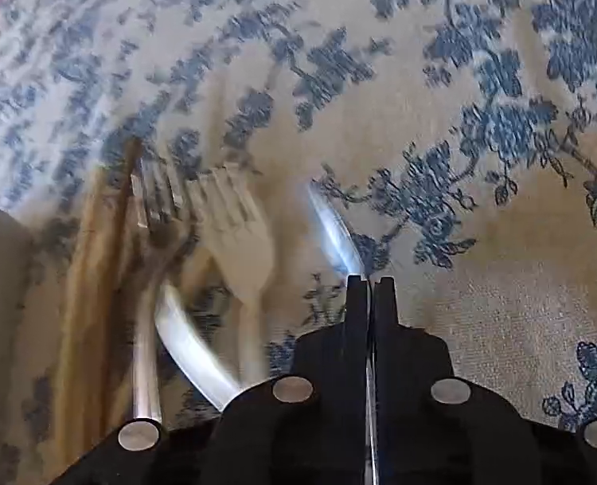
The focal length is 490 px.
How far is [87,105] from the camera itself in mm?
296

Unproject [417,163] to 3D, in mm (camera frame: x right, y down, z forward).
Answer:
(41, -27, 164)

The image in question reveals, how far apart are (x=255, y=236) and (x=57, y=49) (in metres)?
0.327

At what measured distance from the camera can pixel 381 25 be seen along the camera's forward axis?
201 mm

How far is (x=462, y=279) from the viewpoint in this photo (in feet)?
0.463

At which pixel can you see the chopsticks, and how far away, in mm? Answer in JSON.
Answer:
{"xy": [94, 273], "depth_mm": 192}

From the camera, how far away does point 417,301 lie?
14.5cm

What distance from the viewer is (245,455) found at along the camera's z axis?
70 millimetres

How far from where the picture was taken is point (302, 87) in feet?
0.678

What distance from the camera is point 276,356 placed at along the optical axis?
0.527 feet

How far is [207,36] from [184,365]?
18.9cm

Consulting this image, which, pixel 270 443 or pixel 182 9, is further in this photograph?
pixel 182 9

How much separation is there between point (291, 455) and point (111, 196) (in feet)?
0.540

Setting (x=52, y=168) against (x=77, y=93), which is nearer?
(x=52, y=168)

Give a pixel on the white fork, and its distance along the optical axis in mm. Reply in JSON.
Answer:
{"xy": [237, 225], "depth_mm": 188}

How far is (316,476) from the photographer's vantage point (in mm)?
73

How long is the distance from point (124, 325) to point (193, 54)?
0.508 ft

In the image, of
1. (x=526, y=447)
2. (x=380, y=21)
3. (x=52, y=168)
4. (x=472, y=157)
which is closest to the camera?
(x=526, y=447)

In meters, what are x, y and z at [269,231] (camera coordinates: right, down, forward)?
(-0.011, -0.004, 0.180)
